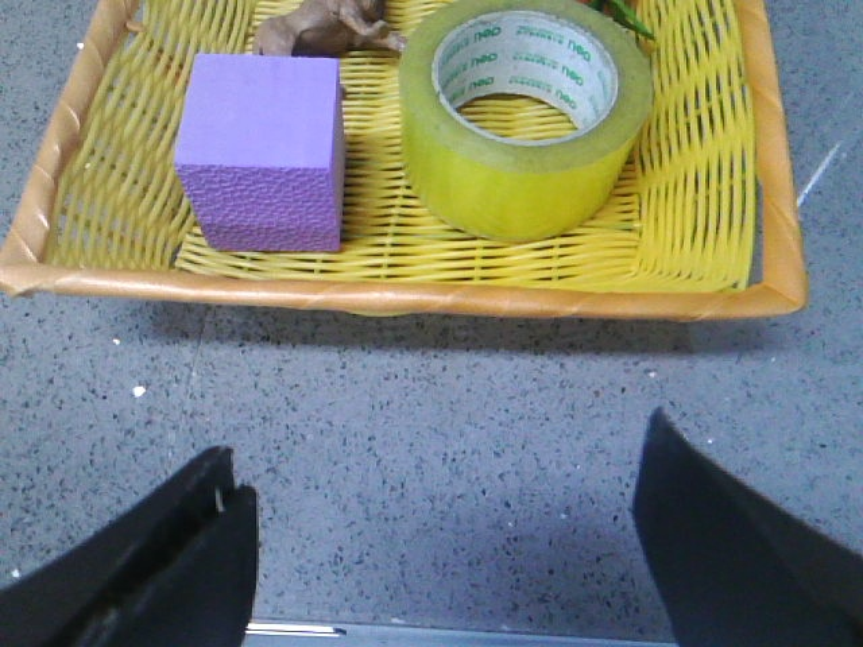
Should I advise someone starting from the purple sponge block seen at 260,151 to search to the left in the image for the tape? no
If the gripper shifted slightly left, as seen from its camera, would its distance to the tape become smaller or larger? larger
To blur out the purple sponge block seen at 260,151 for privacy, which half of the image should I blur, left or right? left
